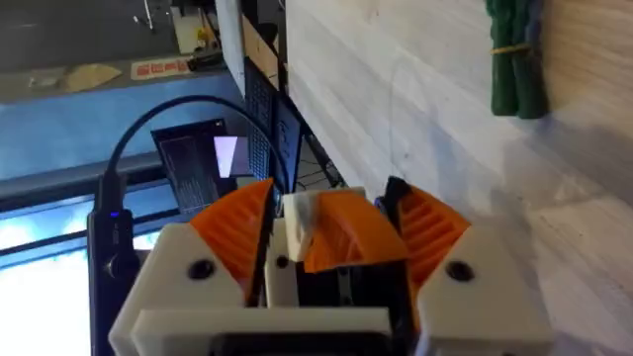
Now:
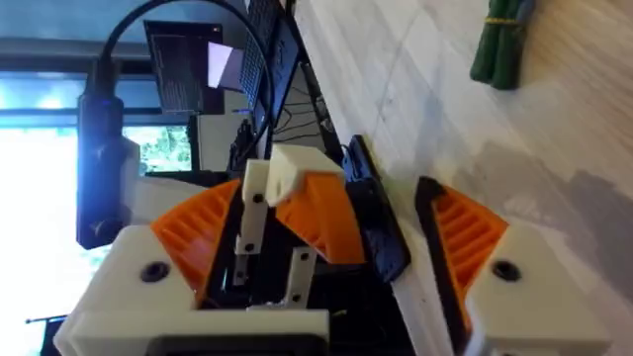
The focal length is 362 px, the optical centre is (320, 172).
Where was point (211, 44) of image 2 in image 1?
[216, 138]
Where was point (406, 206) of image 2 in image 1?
hidden
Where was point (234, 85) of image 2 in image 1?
[245, 171]
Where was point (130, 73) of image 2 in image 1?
[144, 182]
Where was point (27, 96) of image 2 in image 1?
[52, 225]
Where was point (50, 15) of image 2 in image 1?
[67, 146]
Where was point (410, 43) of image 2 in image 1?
[413, 93]
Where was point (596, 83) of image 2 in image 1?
out of view
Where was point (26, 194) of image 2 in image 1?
[59, 323]
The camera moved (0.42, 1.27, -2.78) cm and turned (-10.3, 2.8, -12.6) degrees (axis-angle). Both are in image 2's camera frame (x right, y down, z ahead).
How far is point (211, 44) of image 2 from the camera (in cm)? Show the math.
Same point in image 1: (216, 138)
Lens distortion: small
Corrected for the turn = (216, 138) rotated by (10.3, -2.8, 12.6) degrees = (210, 44)
Disparity in x = 210 - 211 = -1 px, too small to triangulate
Depth by eye ≈ 185.6 cm
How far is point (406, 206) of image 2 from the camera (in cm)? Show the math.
Same point in image 1: hidden, so can't triangulate
Depth by eye ≈ 41.2 cm
